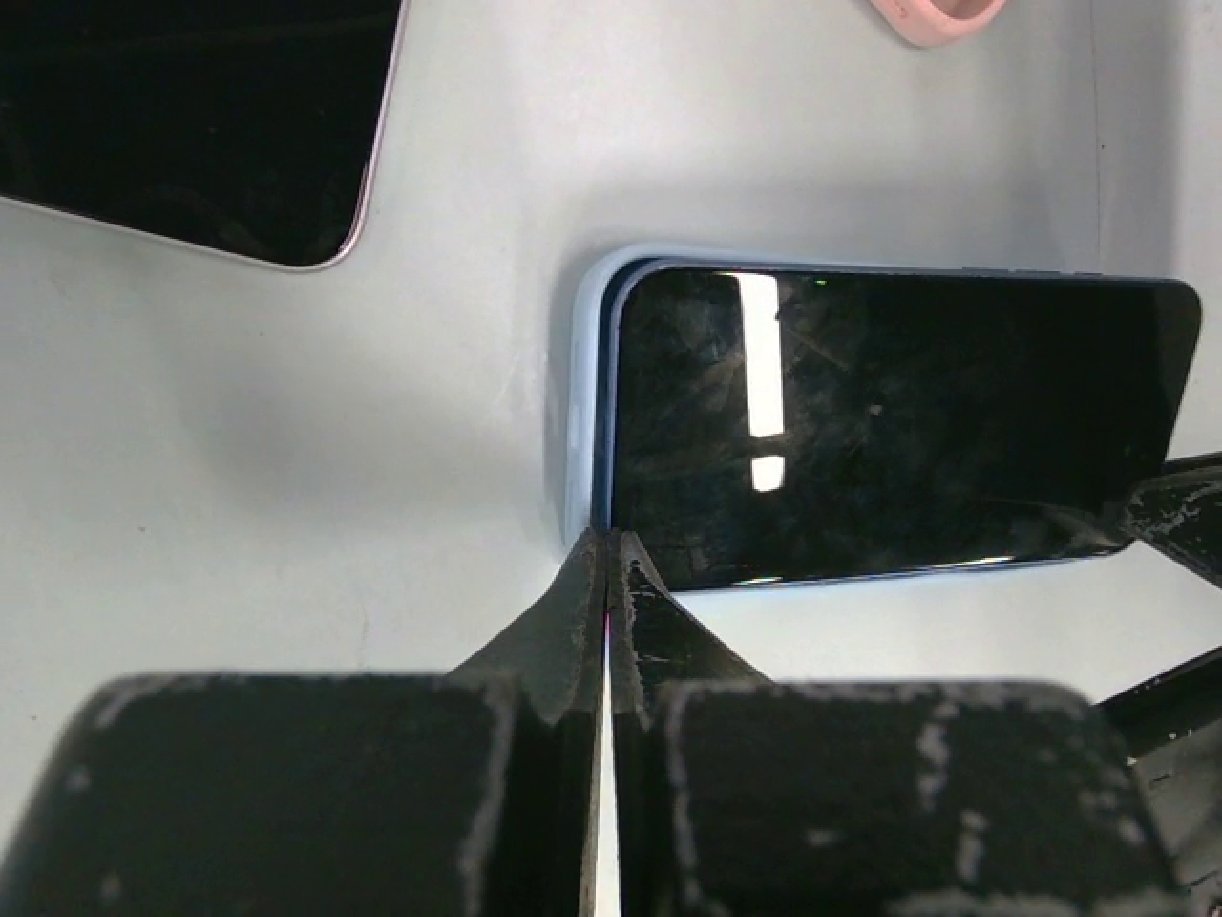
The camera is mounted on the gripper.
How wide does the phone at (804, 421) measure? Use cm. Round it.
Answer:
7 cm wide.
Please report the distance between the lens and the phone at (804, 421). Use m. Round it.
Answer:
Its depth is about 0.16 m.
